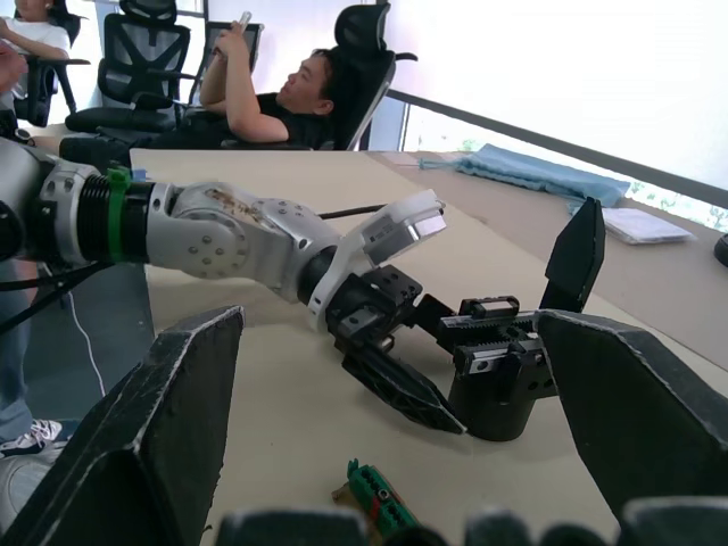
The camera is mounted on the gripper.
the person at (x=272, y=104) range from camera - 135.3 centimeters
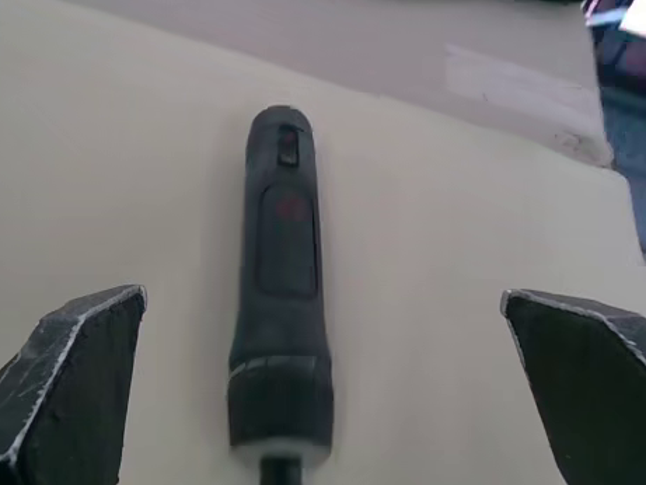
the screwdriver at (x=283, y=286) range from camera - 19.2 centimeters
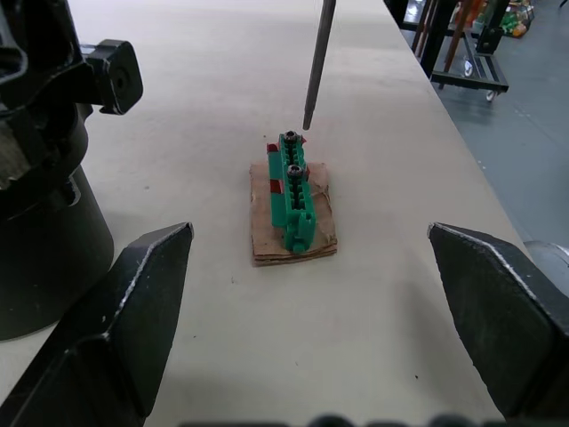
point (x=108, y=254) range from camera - 10.6 centimeters
